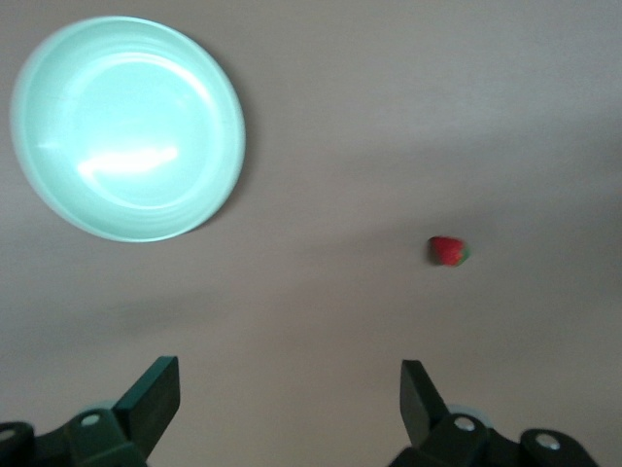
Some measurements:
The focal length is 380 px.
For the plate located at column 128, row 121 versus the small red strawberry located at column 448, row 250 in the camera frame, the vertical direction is up.
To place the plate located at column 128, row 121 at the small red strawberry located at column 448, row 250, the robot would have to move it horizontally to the right in the image.
